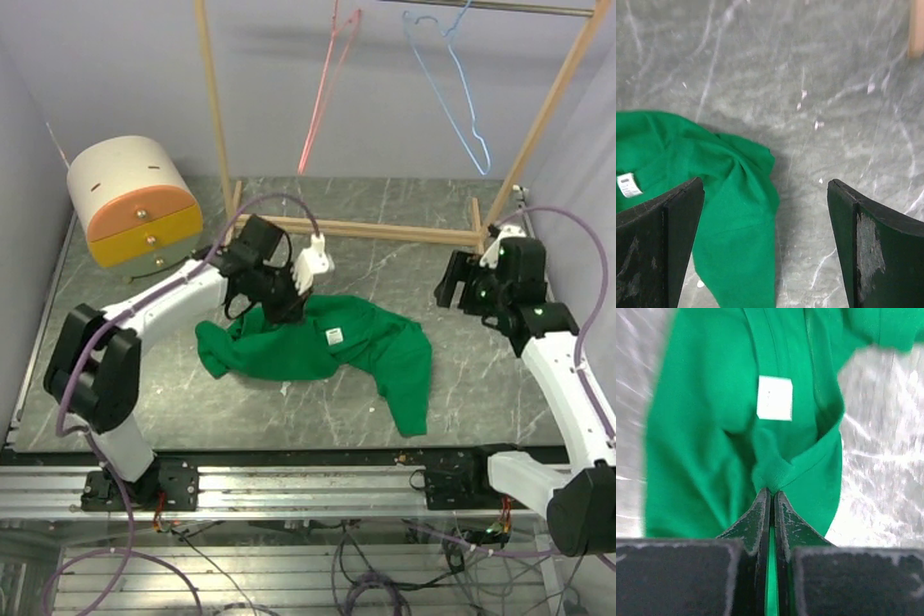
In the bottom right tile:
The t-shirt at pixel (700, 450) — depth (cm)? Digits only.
19.2

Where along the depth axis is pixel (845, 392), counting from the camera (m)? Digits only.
0.256

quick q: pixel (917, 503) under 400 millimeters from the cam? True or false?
true

